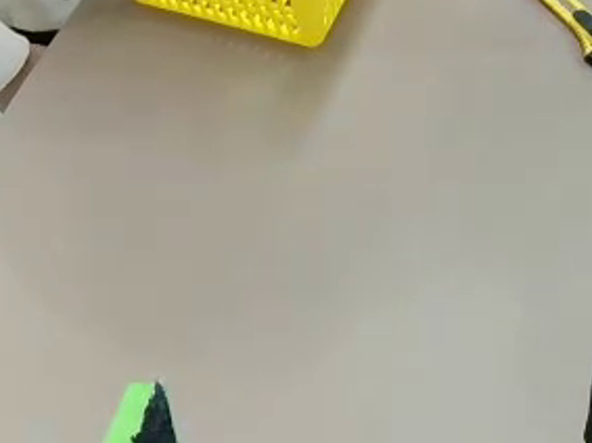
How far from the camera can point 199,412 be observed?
0.518 metres

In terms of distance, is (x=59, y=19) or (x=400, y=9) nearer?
(x=400, y=9)

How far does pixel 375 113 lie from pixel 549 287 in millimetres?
195

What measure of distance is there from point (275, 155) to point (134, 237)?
0.127 metres

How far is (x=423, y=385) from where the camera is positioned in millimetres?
507

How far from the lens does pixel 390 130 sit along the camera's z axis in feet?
1.939

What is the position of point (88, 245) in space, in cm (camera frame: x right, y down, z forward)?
(-16.3, 2.0, 58.1)

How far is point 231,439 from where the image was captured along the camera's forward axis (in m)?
0.508

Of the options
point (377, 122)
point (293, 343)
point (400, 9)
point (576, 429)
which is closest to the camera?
point (576, 429)

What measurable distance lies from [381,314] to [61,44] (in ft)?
1.260

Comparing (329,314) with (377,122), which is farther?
(377,122)

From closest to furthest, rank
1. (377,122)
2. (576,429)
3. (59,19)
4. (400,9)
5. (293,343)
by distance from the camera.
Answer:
(576,429) < (293,343) < (377,122) < (400,9) < (59,19)

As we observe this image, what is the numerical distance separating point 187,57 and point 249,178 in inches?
5.31

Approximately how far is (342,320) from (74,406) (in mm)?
206

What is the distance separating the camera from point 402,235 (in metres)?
0.554

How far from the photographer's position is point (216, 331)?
54.1cm

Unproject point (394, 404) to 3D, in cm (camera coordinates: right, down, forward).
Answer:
(6.6, 12.5, 50.4)

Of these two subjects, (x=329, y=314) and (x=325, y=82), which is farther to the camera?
(x=325, y=82)

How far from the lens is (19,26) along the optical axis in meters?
0.772

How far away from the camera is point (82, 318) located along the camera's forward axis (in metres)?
0.556

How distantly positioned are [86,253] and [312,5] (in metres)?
0.259

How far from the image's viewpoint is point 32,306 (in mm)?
565

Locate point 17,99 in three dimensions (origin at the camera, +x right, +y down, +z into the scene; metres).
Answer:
(-0.252, -0.106, 0.646)
